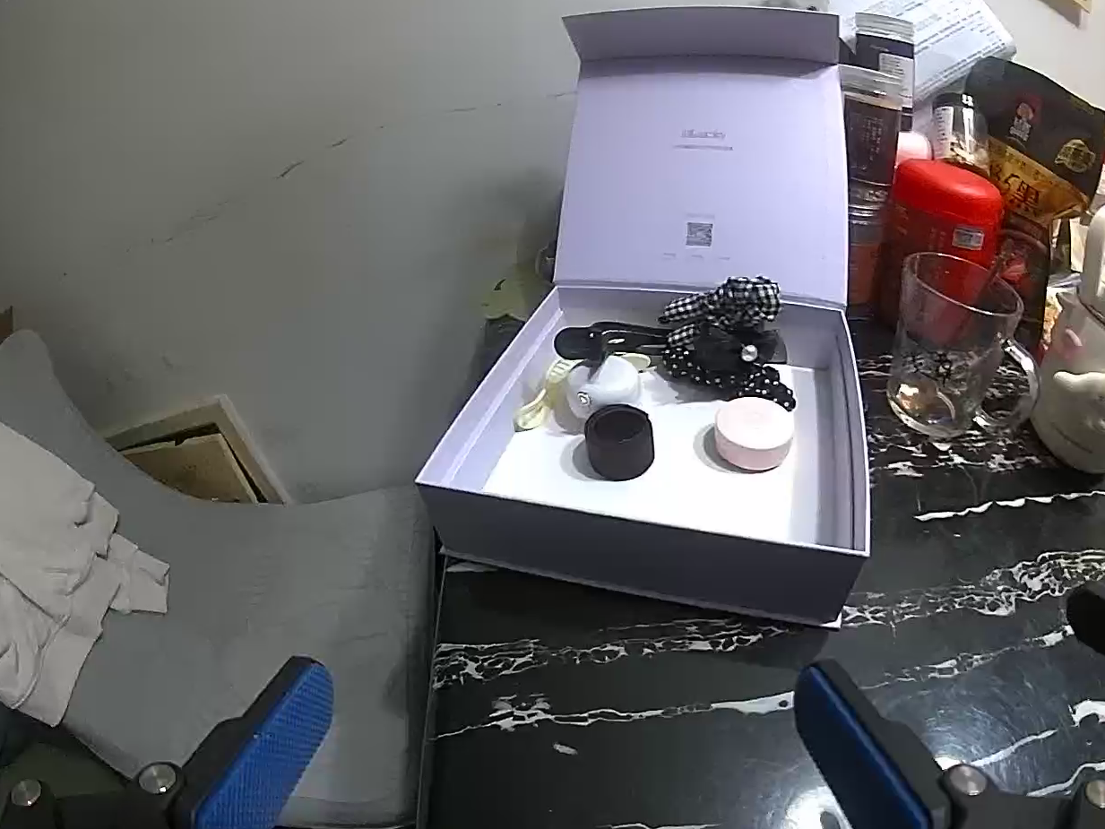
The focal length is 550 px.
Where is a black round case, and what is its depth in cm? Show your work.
Position in the image: (620, 442)
Edge pixels: (617, 403), (617, 481)
Size in pixels = 481 - 403 = 78 px
True size: about 5.0 cm
Depth = focal length * true size / size in pixels = 550 * 5.0 / 78 = 35.3 cm
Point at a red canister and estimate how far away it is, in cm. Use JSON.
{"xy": [938, 227], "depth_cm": 32.6}
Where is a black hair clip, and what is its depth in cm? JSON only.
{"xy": [611, 339], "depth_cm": 37.9}
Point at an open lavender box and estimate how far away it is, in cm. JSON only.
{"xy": [638, 540], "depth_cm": 25.3}
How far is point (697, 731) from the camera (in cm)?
22.9
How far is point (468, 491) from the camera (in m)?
0.27
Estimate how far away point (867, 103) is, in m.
0.31
